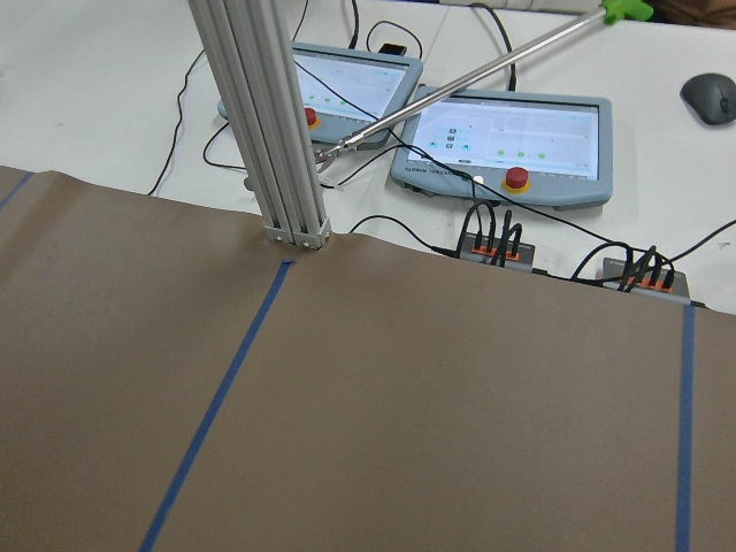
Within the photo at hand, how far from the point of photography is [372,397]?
48.3 centimetres

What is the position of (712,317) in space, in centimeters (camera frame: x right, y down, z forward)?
(32.3, 4.1, 50.0)

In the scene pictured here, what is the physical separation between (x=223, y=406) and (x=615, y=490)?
1.116ft

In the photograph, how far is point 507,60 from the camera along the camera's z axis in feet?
2.877

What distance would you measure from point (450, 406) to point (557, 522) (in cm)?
12.1

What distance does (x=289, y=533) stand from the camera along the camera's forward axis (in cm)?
42.3

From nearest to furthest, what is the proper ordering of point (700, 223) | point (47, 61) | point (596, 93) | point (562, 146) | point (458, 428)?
point (458, 428) → point (700, 223) → point (562, 146) → point (596, 93) → point (47, 61)

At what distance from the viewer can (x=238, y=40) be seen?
39.5 centimetres

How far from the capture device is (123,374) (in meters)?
0.518

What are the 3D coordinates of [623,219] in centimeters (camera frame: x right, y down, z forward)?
(33.8, -7.3, 70.6)

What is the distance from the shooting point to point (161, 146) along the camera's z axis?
0.878 meters

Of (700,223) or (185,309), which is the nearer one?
(185,309)

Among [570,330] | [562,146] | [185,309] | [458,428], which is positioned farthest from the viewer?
[562,146]

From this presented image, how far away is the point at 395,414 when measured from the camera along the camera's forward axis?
18.57 inches

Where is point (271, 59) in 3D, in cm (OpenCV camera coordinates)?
(-7.3, -16.1, 39.8)

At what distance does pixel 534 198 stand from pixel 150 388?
0.512 m

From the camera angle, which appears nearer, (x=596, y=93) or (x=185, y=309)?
(x=185, y=309)

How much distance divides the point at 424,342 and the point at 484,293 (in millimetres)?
82

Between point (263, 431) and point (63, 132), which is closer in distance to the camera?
point (263, 431)

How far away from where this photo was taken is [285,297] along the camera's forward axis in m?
0.554

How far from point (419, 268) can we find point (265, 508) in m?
0.273

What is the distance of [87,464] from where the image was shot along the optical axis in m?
0.469

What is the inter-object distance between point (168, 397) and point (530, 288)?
0.368 meters
